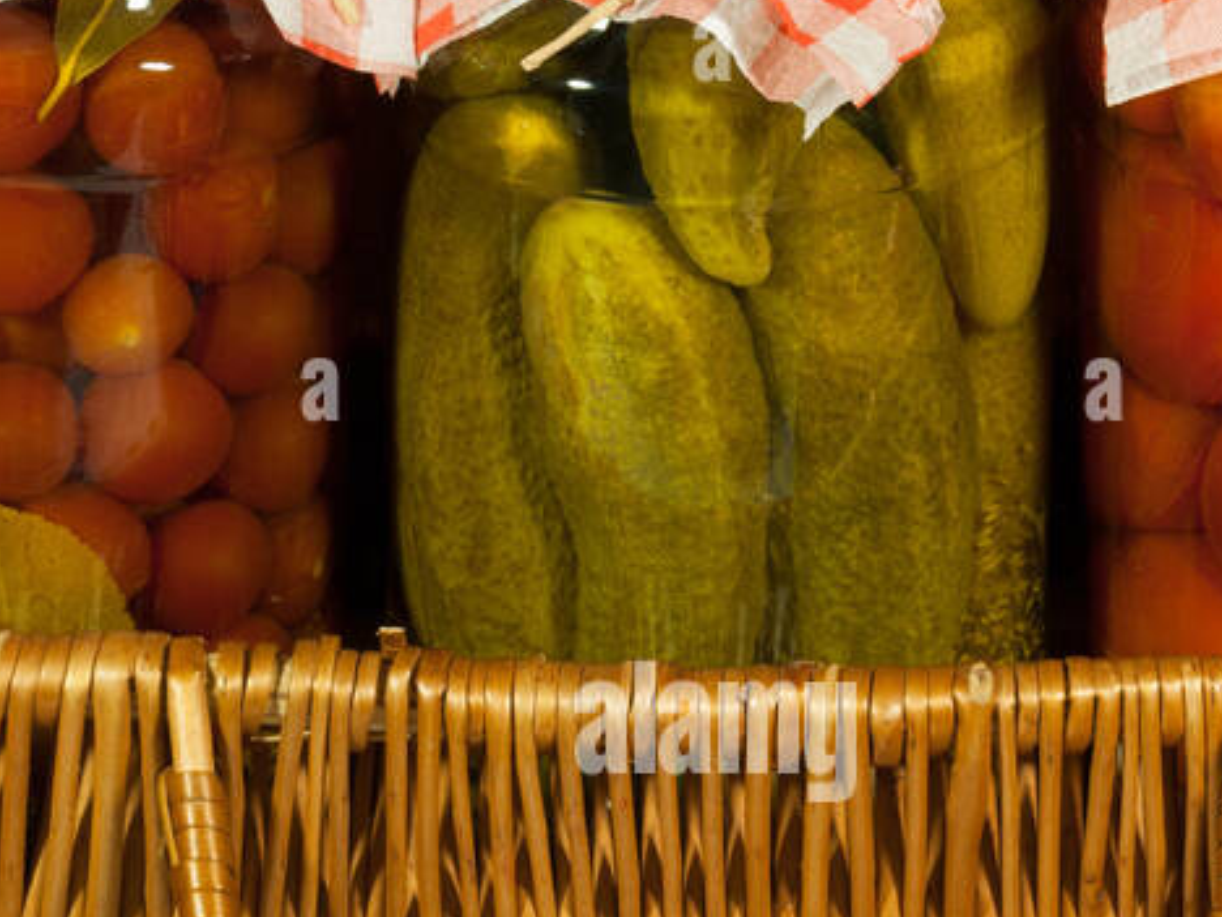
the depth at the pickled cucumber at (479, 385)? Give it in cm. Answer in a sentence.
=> Measured from the camera, the pickled cucumber at (479, 385) is 91.8 cm away.
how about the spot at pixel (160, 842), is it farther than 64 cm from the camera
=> Yep.
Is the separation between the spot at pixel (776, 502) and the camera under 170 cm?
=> Yep.
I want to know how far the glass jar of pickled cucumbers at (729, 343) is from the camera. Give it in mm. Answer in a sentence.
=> The distance from the camera to the glass jar of pickled cucumbers at (729, 343) is 904 mm.
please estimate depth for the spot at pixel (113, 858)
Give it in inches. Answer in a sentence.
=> From the viewpoint of this photo, the spot at pixel (113, 858) is 35.3 in away.
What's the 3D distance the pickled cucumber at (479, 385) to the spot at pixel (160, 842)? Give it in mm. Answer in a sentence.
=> The vector from the pickled cucumber at (479, 385) to the spot at pixel (160, 842) has a length of 98 mm.
